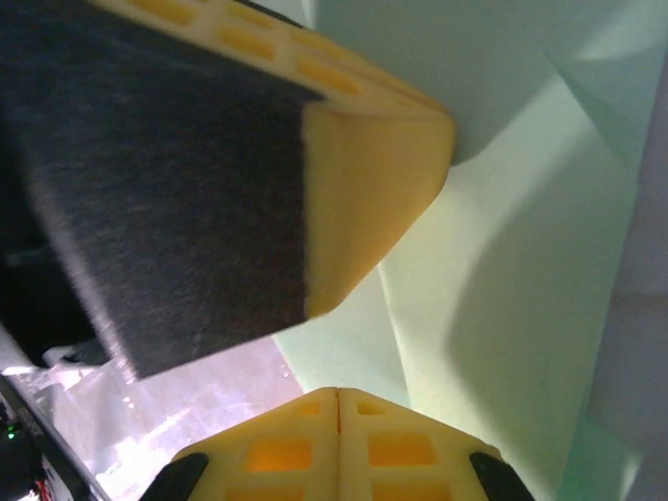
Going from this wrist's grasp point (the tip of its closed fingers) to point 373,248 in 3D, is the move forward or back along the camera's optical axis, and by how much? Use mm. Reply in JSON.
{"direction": "back", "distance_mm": 27}

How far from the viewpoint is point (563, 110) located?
0.225ft

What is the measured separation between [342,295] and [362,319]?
4.0 centimetres

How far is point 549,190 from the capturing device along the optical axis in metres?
0.073

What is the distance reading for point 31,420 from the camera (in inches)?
14.21

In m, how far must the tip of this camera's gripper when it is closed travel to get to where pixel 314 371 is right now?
0.029

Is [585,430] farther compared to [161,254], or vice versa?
[585,430]

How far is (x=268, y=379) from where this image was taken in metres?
0.136

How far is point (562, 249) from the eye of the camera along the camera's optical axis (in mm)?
74

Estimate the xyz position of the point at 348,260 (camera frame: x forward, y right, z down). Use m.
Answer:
(0.063, 0.002, 0.001)

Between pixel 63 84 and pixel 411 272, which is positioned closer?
pixel 63 84

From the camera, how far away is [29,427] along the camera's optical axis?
0.354 meters

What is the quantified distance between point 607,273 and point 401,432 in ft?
0.147

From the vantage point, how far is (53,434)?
0.335 meters

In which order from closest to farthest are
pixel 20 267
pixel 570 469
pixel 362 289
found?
pixel 20 267 → pixel 570 469 → pixel 362 289

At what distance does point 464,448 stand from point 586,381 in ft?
0.096

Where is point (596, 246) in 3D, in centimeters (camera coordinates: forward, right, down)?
(7.0, 4.5, -0.1)

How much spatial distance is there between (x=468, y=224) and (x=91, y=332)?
0.074 meters

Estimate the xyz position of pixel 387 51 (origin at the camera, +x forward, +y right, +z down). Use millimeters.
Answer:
(85, 11, -43)

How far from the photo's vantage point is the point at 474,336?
8.8 cm

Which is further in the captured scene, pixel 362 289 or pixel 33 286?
pixel 362 289

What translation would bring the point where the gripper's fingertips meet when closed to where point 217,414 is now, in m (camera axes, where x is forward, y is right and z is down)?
(0.069, -0.047, 0.028)

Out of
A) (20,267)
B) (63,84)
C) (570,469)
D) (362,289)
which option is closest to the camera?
(63,84)

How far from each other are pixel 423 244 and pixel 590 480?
5.7cm

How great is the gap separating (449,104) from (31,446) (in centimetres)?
43.3

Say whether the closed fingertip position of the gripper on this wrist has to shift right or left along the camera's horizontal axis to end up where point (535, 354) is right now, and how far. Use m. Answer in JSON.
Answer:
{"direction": "right", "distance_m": 0.039}

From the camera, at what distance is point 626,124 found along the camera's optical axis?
6.4 centimetres
